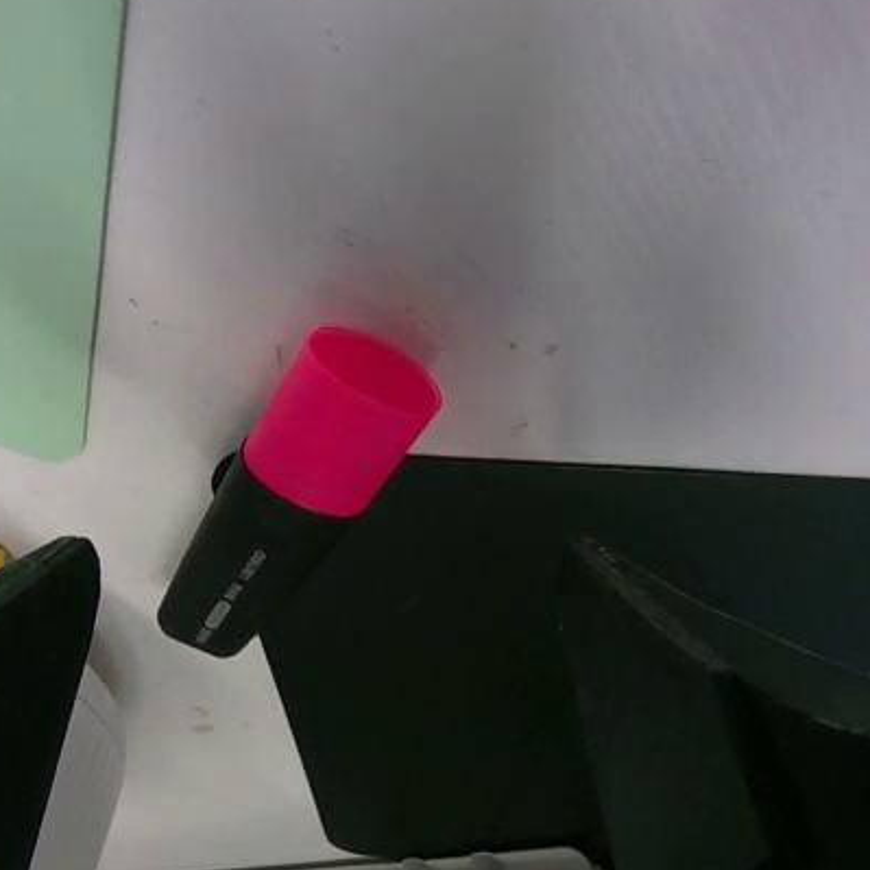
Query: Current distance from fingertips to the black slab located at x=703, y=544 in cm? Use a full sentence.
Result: The black slab located at x=703, y=544 is located 8.2 cm from the end effector's fingertips.
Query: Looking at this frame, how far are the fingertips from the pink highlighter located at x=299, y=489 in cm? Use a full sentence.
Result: The straight-line distance between the gripper tips and the pink highlighter located at x=299, y=489 is 1.7 cm.
